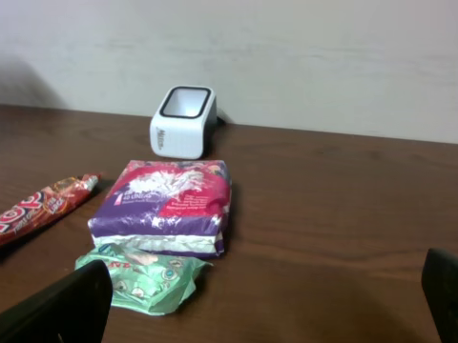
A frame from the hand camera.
Give the along-axis distance from the fingertip plane to the green packet at (153, 277). Round it.
The gripper's remaining advance to be level with the green packet at (153, 277) is 12 cm.
Give the lateral move that would center the gripper on the green packet at (153, 277). Round it.
Seen from the wrist camera, the green packet at (153, 277) is offset from the fingertips by 9 cm to the left.
